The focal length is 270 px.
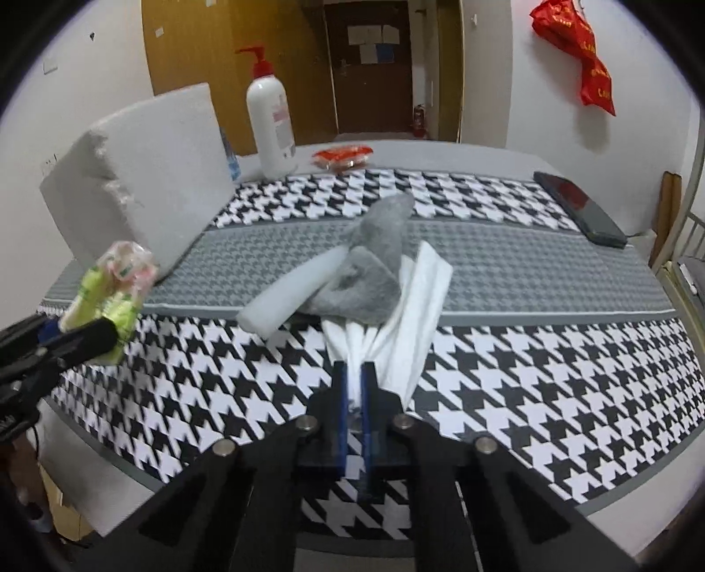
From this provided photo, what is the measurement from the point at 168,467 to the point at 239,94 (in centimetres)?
150.9

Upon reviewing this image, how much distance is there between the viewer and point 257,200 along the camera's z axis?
295mm

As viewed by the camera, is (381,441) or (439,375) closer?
(381,441)

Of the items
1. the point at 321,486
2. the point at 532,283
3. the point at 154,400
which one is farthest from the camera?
the point at 532,283

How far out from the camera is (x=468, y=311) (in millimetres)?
160

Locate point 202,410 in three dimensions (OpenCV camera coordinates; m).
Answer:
(-0.086, 0.063, 0.127)

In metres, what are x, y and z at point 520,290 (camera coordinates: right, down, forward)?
(0.120, -0.006, 0.167)

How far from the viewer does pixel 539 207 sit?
24.8 centimetres

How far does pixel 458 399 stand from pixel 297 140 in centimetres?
223.1

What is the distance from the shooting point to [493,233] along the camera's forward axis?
0.21m

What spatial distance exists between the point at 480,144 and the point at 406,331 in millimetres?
1660

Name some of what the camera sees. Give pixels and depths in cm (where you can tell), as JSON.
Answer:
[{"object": "grey towel", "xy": [375, 268], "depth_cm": 13.5}, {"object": "black phone", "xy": [582, 207]}, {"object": "white foam bar", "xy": [287, 292], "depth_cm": 14.6}, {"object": "white folded cloth", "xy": [410, 317], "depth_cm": 14.4}]

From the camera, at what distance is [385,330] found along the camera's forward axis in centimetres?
14.3

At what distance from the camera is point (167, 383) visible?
5.48 inches

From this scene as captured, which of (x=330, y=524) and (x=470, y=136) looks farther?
(x=470, y=136)

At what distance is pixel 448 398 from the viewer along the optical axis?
12.4 cm

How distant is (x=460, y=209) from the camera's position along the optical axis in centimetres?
24.4

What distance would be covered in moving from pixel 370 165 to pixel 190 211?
0.778 feet
